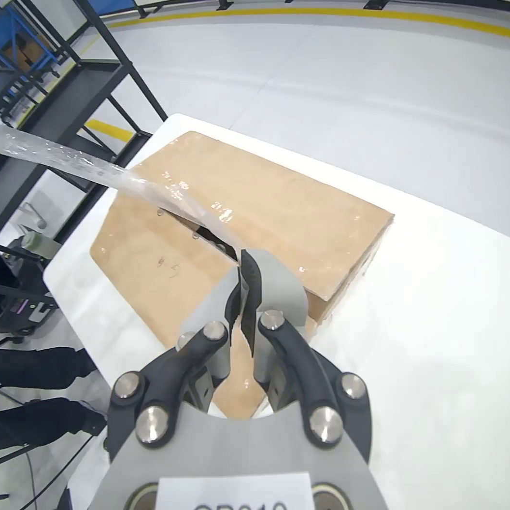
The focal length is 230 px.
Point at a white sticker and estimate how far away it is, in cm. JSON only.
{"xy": [288, 491], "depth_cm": 4.7}
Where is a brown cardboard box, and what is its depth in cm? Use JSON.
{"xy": [325, 233], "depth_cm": 22.4}
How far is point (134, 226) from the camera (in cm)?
29.1
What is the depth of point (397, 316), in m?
0.330
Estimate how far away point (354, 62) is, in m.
1.427
